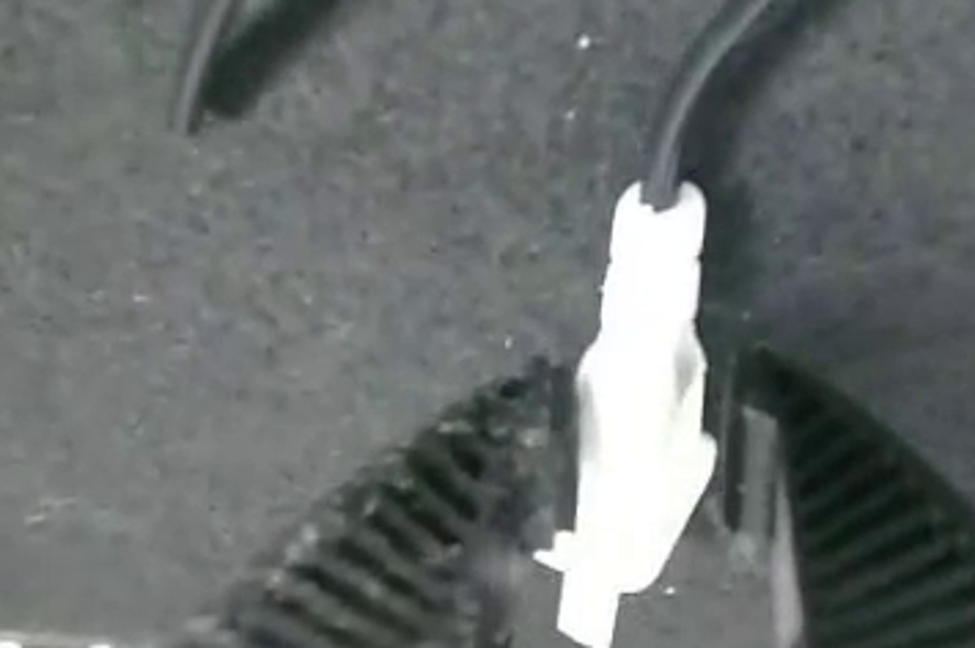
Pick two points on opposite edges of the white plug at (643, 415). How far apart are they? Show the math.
Physical span ≈ 1.3 cm
Edges: (577, 402), (700, 428)
Apparent span = √((700 − 577)² + (428 − 402)²) = 126 px
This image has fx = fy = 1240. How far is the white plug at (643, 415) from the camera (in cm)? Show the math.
Distance = focal length × physical span / apparent span = 1240 × 1.3 / 126 = 12.8 cm
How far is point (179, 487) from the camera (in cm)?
15.9
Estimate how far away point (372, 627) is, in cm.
9.3
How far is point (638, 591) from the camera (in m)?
0.16
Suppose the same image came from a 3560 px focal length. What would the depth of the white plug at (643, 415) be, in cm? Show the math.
Distance = focal length × physical span / apparent span = 3560 × 1.3 / 126 = 36.7 cm
